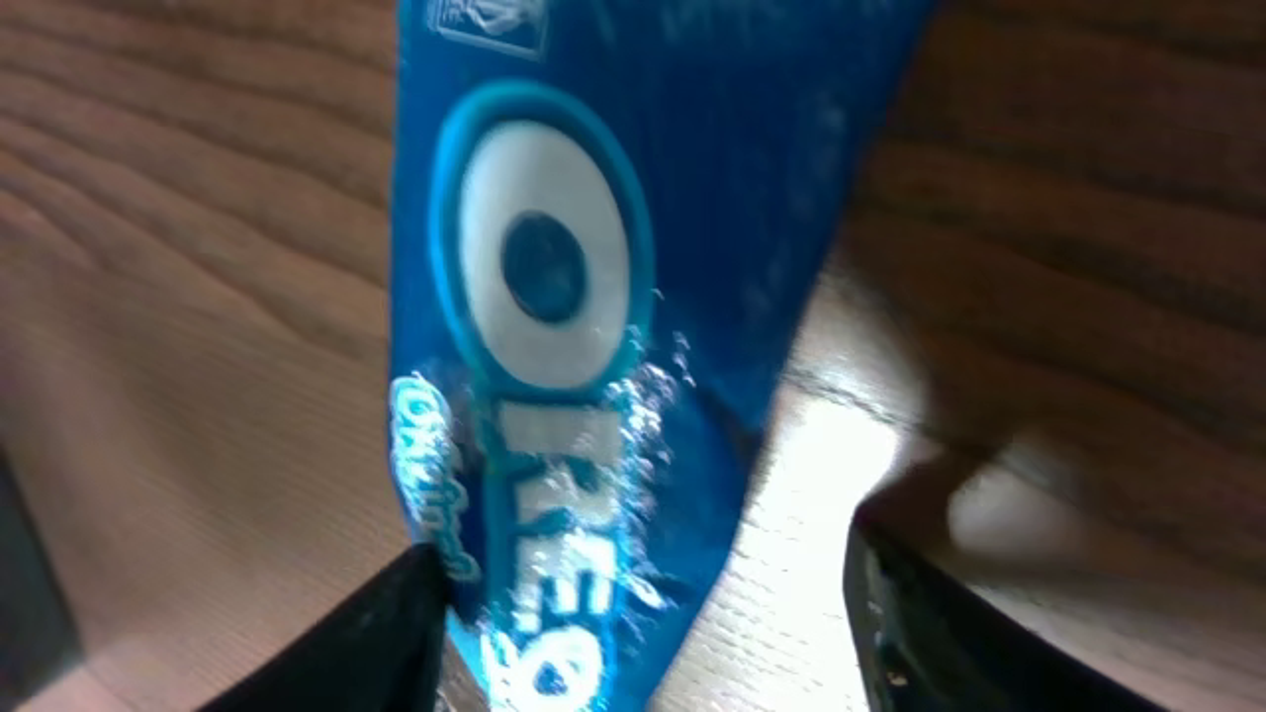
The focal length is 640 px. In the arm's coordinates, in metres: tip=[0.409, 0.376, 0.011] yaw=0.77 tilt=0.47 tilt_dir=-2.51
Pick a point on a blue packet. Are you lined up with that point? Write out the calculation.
Blue packet: at (635, 131)
Where the gripper would land: (626, 588)
Offset right in the picture ≈ 0.005 m
Offset up in the picture ≈ 0.064 m
Picture right, in the arm's axes = (cos(yaw), sin(yaw)) = (cos(0.77), sin(0.77)) = (0.718, 0.696)
Picture up, in the arm's axes = (-sin(yaw), cos(yaw)) = (-0.696, 0.718)
Move = offset right × picture right + offset up × picture up = 0.005 × (0.718, 0.696) + 0.064 × (-0.696, 0.718) = (-0.041, 0.049) m
Goal = tip + move = (0.409, 0.376) + (-0.041, 0.049) = (0.368, 0.425) m
Length of the move = √((-0.041)² + 0.049²) = 0.064 m
Lined up (within 0.02 m)? 0.064 ≥ 0.02, so no
